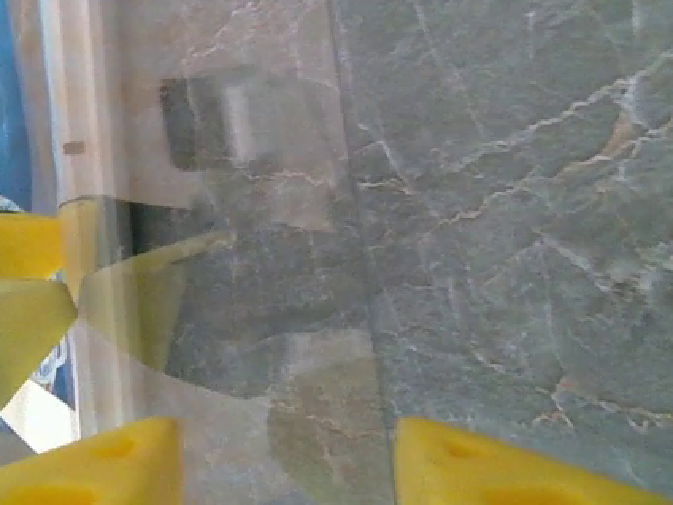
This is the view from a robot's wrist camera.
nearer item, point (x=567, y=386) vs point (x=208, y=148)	point (x=567, y=386)
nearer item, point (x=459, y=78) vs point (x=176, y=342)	point (x=459, y=78)
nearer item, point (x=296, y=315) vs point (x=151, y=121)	point (x=296, y=315)
